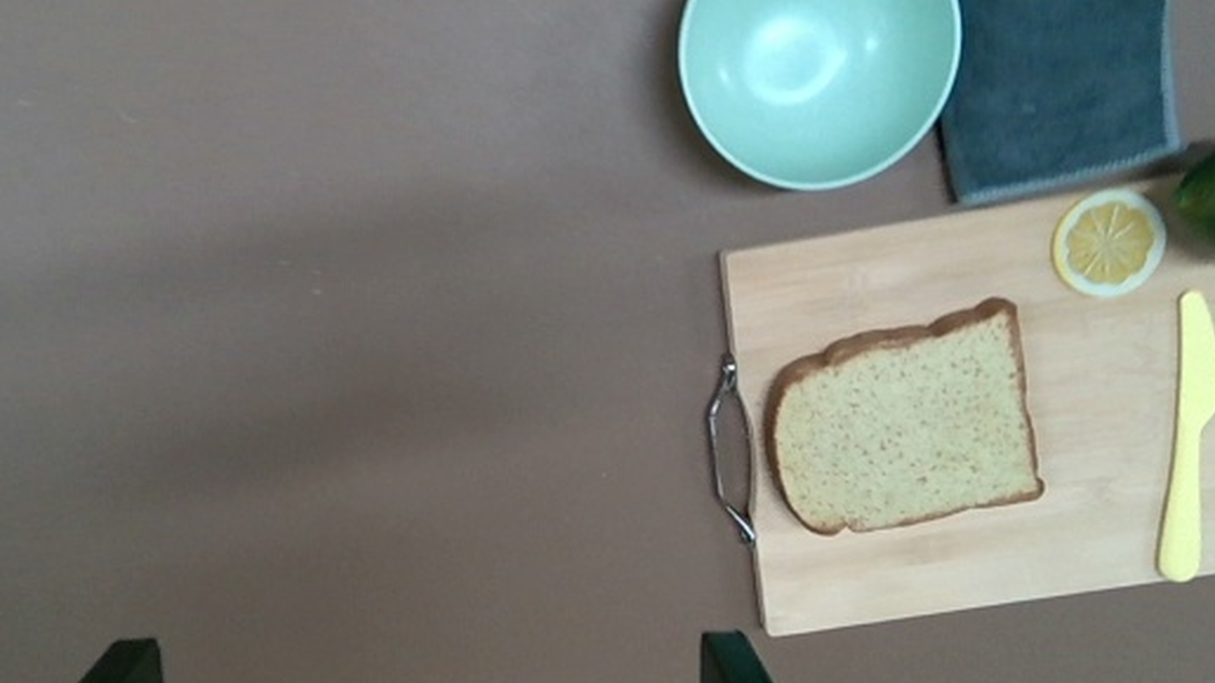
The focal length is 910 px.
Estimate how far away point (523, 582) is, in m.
0.550
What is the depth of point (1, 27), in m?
0.483
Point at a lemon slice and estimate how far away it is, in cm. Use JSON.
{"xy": [1107, 241], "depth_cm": 48.9}
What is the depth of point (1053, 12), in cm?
47.4
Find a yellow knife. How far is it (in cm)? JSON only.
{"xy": [1187, 432], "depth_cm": 51.4}
